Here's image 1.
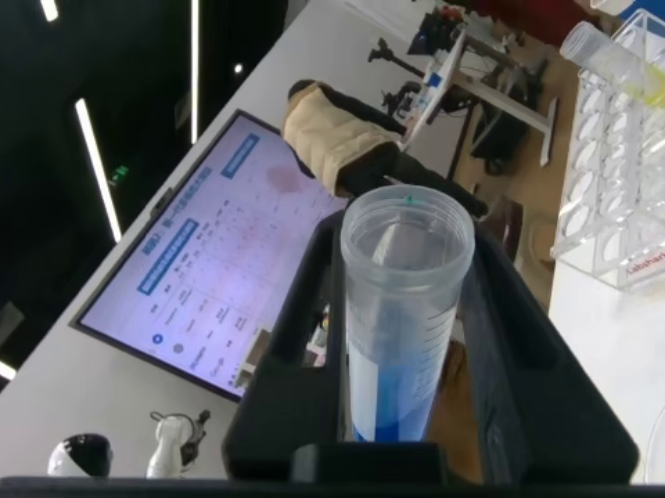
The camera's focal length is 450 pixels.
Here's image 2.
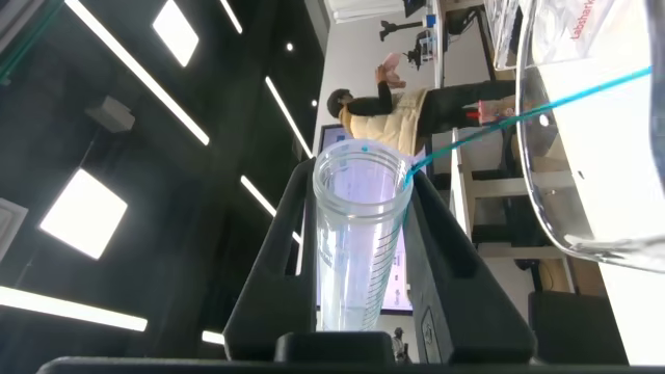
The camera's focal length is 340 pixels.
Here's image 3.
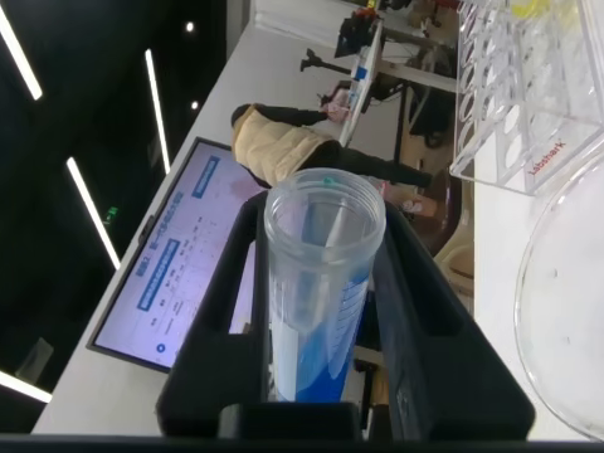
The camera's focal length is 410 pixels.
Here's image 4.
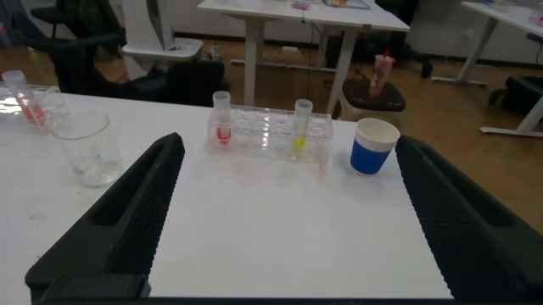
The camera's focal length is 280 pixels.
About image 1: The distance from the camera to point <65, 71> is 4.26 metres.
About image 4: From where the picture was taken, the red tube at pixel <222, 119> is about 0.50 metres away.
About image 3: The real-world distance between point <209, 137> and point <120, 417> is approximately 2.45 metres.
